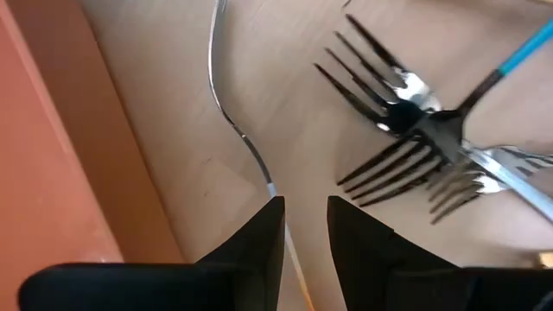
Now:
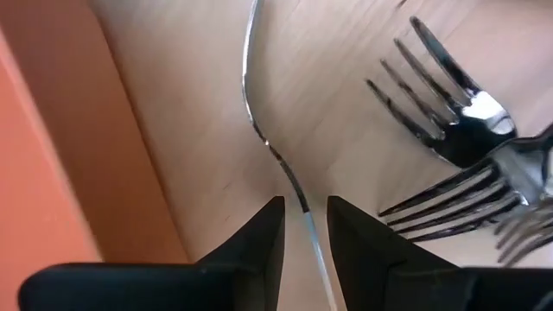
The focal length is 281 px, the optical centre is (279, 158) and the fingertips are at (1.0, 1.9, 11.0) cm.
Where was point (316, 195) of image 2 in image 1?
[280, 168]
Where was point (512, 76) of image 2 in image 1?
[434, 61]
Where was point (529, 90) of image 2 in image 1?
[448, 72]
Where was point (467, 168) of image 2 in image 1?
[403, 136]
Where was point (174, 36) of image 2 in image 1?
[152, 32]
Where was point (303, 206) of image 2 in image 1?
[267, 178]
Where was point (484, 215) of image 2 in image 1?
[418, 176]
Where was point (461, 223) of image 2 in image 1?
[402, 184]
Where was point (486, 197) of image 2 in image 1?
[419, 160]
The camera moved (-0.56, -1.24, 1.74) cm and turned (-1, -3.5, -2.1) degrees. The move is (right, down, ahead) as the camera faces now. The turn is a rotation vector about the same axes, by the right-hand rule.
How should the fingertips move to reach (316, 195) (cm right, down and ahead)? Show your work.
In image 1: (280, 168)
Lens distortion: small
Corrected for the turn = (280, 168) rotated by (1, 3.5, 2.1) degrees = (297, 163)
Parallax in y = 163 - 195 = -32 px
Pixels from centre = 163 - 158 = 5 px
Depth = (focal length × move down - pixels from centre × move ahead) / parallax = (281 × (-1.24) - 5 × 1.74) / (-32) = (-348.44 - 8.7) / (-32) = -357.14 / (-32) = 11.2 cm
Right of the camera = (x - centre x) × depth / focal length = (316 - 279) × 11.2 / 281 = 1.5 cm
Down from the camera = (y - centre y) × depth / focal length = (195 - 158) × 11.2 / 281 = 1.5 cm
From the fingertips = (right, down, depth) - fingertips = (1.5, 1.5, 11.2) - (1.0, 1.9, 11.0) = (0.5, -0.4, 0.2) cm
If I closed now, would that point be between the fingertips? yes
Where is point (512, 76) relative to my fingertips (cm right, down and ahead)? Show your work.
In image 1: (434, 61)
Lens distortion: small
Corrected for the turn = (434, 61) rotated by (1, 3.5, 2.1) degrees = (462, 58)
Parallax in x = 462 - 512 = -50 px
Pixels from centre = 462 - 279 = 183 px
Depth = (focal length × move right - pixels from centre × move ahead) / parallax = (281 × (-0.56) - 183 × 1.74) / (-50) = (-157.36 - 318.42) / (-50) = -475.78 / (-50) = 9.5 cm
Right of the camera = (x - centre x) × depth / focal length = (512 - 279) × 9.5 / 281 = 7.9 cm
Down from the camera = (y - centre y) × depth / focal length = (76 - 158) × 9.5 / 281 = -2.8 cm
From the fingertips = (right, down, depth) - fingertips = (7.9, -2.8, 9.5) - (1.0, 1.9, 11.0) = (6.9, -4.7, -1.5) cm
If I closed now, would that point be between the fingertips? no
